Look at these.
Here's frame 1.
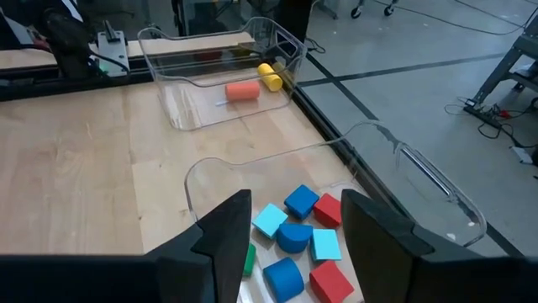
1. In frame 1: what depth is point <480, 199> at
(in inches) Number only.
60.7
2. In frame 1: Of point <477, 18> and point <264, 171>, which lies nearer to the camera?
point <264, 171>
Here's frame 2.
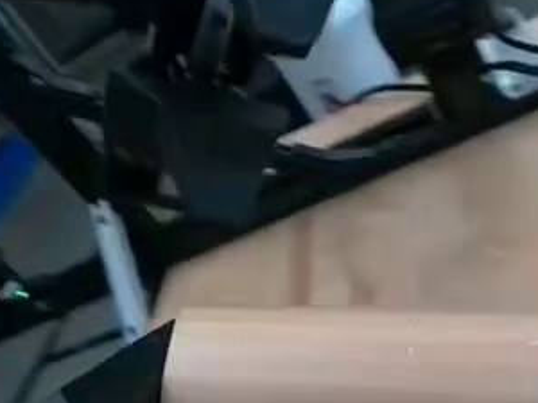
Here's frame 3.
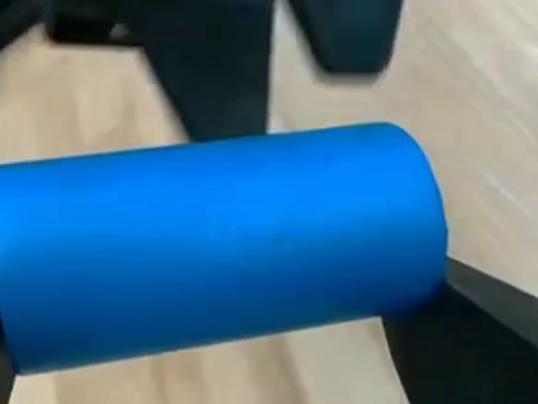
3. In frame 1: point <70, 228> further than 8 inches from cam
Yes.
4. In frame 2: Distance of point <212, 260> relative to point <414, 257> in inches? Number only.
9.8
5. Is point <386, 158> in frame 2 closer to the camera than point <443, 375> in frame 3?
No.
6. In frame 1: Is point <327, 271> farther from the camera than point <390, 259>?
Yes.
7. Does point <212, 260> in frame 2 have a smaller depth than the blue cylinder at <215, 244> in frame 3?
No.
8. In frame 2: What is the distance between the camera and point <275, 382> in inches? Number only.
3.4
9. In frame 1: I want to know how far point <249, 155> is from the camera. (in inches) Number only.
16.7
